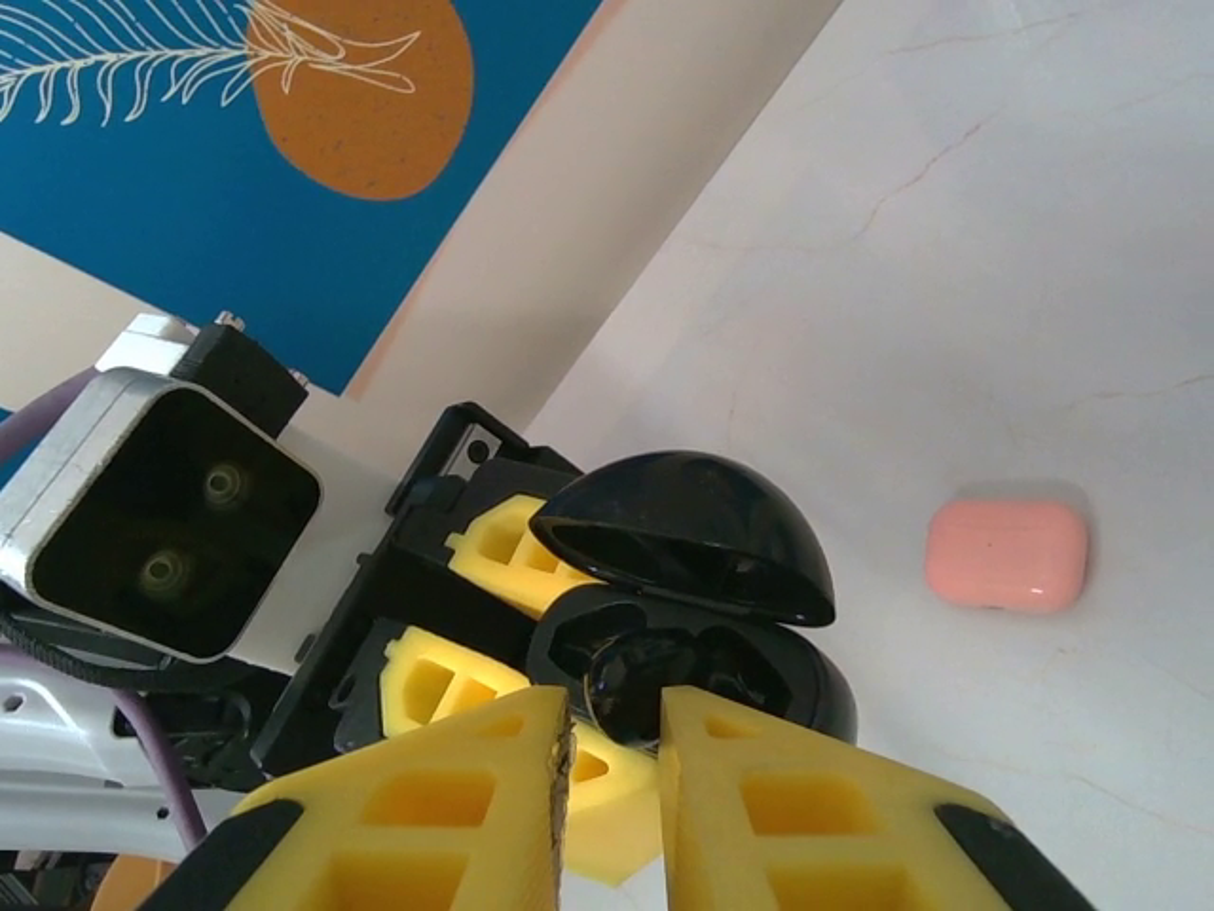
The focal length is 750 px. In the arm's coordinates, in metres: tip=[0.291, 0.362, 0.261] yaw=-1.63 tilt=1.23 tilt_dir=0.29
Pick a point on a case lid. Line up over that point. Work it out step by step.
Case lid: at (685, 526)
Spot straight below the gripper: (614, 722)
Offset right in the picture ≈ 0.014 m
Offset up in the picture ≈ 0.023 m
Picture right, in the arm's axes = (cos(yaw), sin(yaw)) = (cos(-1.63), sin(-1.63)) = (-0.059, -0.998)
Picture up, in the arm's axes = (-sin(yaw), cos(yaw)) = (0.998, -0.059)
Move = offset right × picture right + offset up × picture up = 0.014 × (-0.059, -0.998) + 0.023 × (0.998, -0.059) = (0.022, -0.015) m
Target = tip + move = (0.291, 0.362) + (0.022, -0.015) = (0.313, 0.347) m
Length of the move = √(0.022² + (-0.015)²) = 0.027 m
Already lined up (within 0.02 m)? 0.027 ≥ 0.02, so no
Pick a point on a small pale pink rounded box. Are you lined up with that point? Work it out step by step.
Small pale pink rounded box: at (1013, 555)
Spot straight below the gripper: (614, 722)
Offset right in the picture ≈ 0.000 m
Offset up in the picture ≈ 0.110 m
Picture right, in the arm's axes = (cos(yaw), sin(yaw)) = (cos(-1.63), sin(-1.63)) = (-0.059, -0.998)
Picture up, in the arm's axes = (-sin(yaw), cos(yaw)) = (0.998, -0.059)
Move = offset right × picture right + offset up × picture up = 0.000 × (-0.059, -0.998) + 0.110 × (0.998, -0.059) = (0.110, -0.006) m
Target = tip + move = (0.291, 0.362) + (0.110, -0.006) = (0.401, 0.356) m
Length of the move = √(0.110² + (-0.006)²) = 0.110 m
Lined up (within 0.02 m)? 0.110 ≥ 0.02, so no
